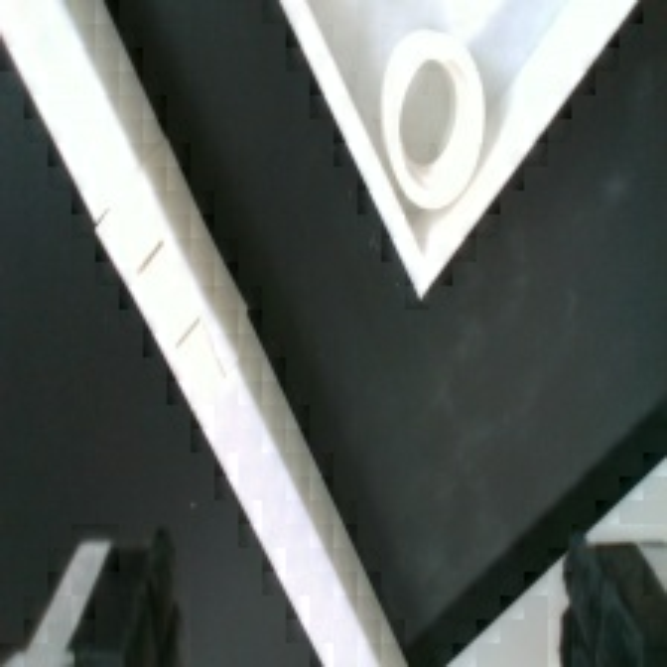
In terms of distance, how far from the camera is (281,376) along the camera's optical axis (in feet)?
0.681

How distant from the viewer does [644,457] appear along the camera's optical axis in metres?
0.227

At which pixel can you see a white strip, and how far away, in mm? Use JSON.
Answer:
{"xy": [186, 314], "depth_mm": 171}

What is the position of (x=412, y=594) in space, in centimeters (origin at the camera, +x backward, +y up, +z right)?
(-23.6, -7.5, 3.7)

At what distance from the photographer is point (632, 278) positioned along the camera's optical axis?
0.207 metres

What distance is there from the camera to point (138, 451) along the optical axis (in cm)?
21.1

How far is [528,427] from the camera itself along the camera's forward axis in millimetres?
220

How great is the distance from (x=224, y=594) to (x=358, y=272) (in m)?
0.112

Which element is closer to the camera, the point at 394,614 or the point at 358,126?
the point at 358,126

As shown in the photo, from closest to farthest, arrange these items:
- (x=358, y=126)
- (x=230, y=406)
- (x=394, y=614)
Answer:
(x=358, y=126), (x=230, y=406), (x=394, y=614)

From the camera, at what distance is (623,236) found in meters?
0.203

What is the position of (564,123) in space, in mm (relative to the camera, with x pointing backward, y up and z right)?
(-191, 46, 91)

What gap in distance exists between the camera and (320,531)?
0.198 meters

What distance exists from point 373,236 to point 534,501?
0.363ft

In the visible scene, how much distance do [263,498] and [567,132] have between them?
0.149 metres

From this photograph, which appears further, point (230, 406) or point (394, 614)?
point (394, 614)

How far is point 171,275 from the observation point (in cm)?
16.8

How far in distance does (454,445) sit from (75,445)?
17.0 cm
